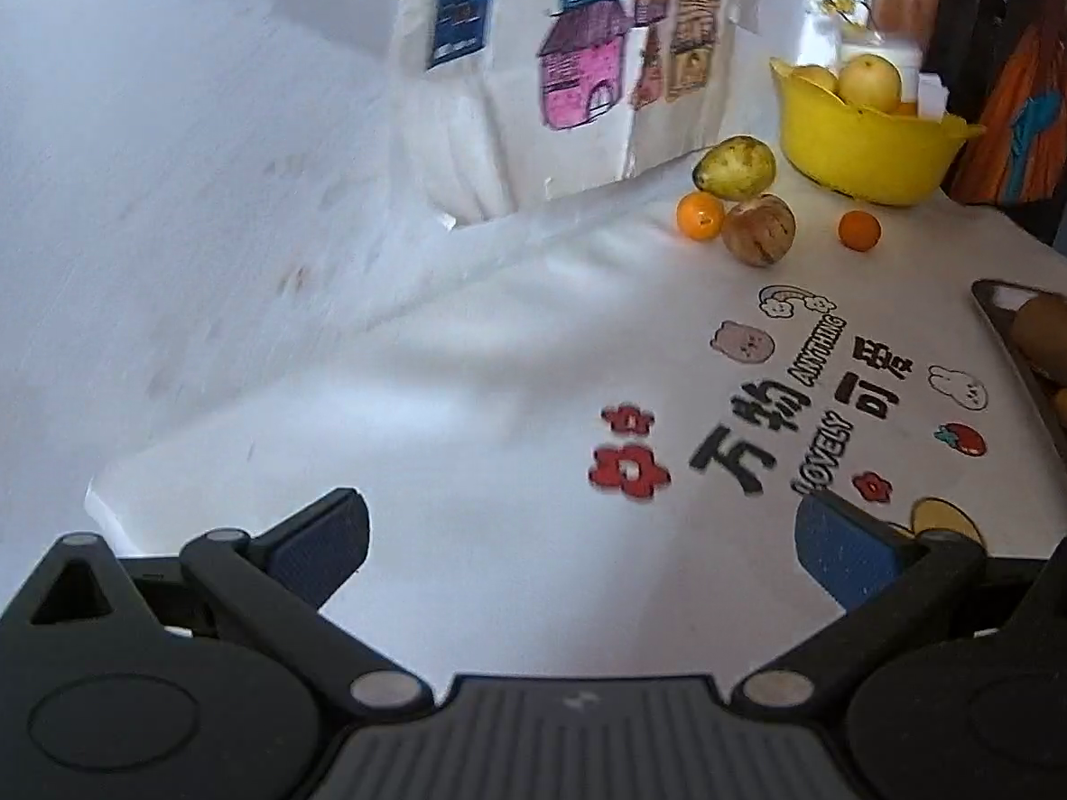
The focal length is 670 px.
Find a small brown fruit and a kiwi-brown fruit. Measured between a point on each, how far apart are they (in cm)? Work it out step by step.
Small brown fruit: pixel (758, 230), depth ≈ 40.5 cm
Kiwi-brown fruit: pixel (1054, 336), depth ≈ 34.1 cm
Difference across the image ≈ 19.5 cm
Depth difference = 40.5 - 34.1 = 6.4 cm
Straight-line distance = sqrt(difference across the image^2 + depth difference^2) = sqrt(19.5^2 + 6.4^2) = 20.5 cm
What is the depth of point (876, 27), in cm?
63.3
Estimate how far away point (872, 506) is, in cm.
24.9
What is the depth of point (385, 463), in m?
0.231
